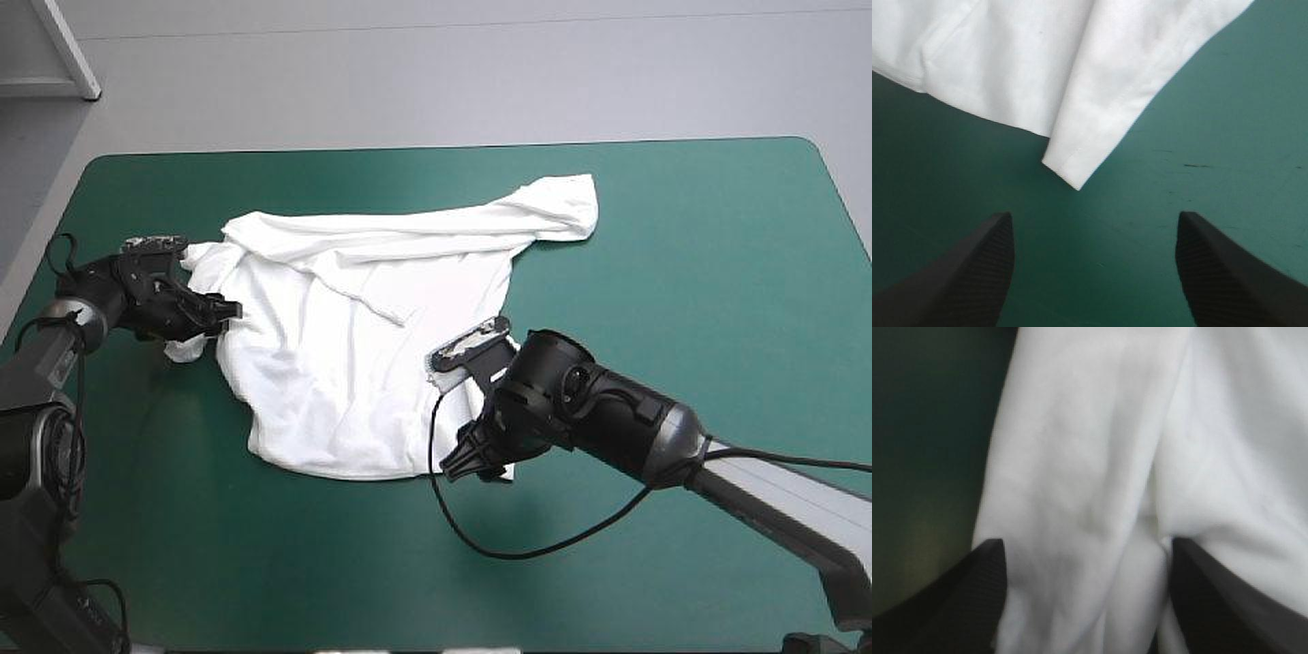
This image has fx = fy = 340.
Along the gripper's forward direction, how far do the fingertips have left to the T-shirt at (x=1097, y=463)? around 0.6 centimetres
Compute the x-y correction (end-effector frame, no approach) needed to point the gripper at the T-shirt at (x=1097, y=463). right by 0.2 centimetres; up by 3.5 centimetres
